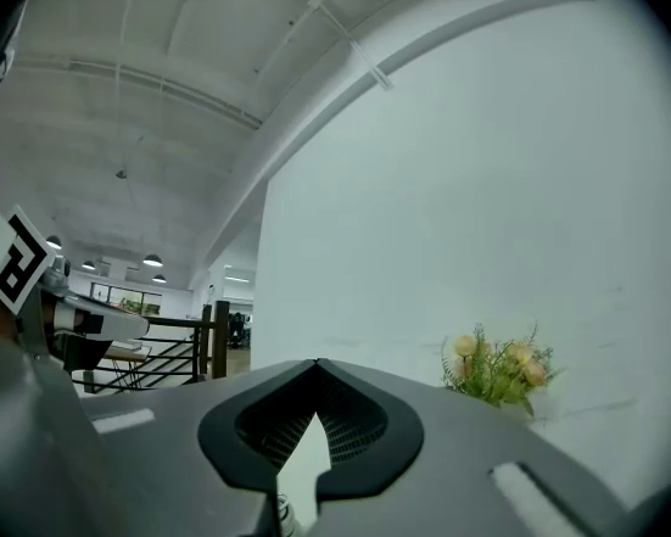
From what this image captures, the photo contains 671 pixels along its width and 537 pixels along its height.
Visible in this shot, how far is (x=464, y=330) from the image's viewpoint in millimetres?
323

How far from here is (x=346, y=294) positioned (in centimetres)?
55.6

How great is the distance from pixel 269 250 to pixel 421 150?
859mm

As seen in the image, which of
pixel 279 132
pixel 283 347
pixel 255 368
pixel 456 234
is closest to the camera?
pixel 456 234

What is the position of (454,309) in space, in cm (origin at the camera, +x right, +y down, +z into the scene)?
(24.9, 8.4, 34.5)

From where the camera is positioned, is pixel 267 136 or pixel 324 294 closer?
pixel 324 294

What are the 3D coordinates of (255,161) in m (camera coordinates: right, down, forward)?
(-0.792, -1.089, 1.596)

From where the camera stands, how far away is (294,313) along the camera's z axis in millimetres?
725

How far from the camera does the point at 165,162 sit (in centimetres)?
210.6

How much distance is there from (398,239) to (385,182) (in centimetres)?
19.5

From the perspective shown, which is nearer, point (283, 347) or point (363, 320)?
point (363, 320)

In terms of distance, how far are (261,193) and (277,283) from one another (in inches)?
38.35

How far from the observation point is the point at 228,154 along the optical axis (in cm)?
234.2

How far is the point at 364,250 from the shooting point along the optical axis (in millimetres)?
539

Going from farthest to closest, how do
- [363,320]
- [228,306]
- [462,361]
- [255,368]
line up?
[228,306], [255,368], [363,320], [462,361]

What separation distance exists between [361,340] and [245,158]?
99.91 inches

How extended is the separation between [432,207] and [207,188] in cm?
394.3

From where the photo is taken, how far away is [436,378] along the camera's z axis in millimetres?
336

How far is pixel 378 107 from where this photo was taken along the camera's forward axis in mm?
601

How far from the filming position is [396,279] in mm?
453

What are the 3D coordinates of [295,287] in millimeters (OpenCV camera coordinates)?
(-167, 81, 749)

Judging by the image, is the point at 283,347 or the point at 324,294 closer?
the point at 324,294

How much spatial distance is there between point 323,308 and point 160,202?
15.490 ft
